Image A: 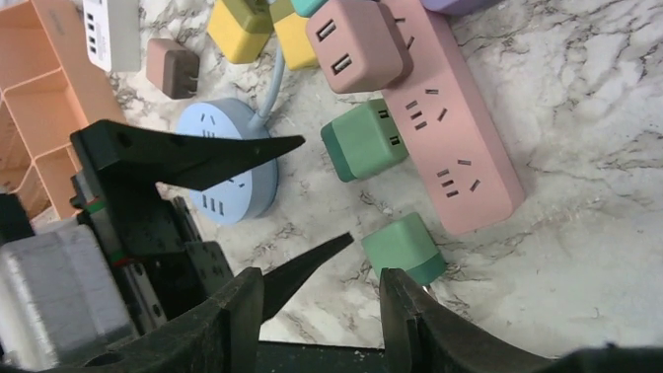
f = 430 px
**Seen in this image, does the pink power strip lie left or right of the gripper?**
right

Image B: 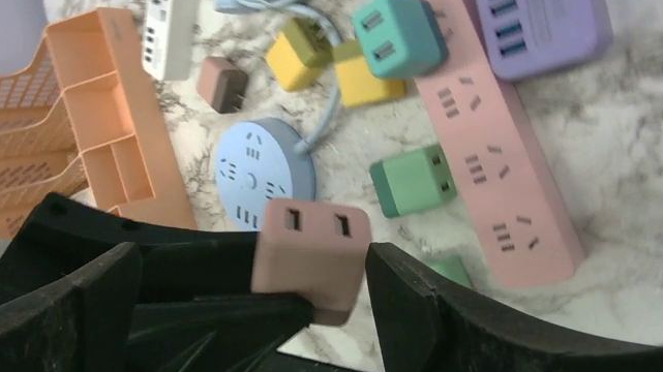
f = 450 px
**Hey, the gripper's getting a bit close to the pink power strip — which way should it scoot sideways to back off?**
left

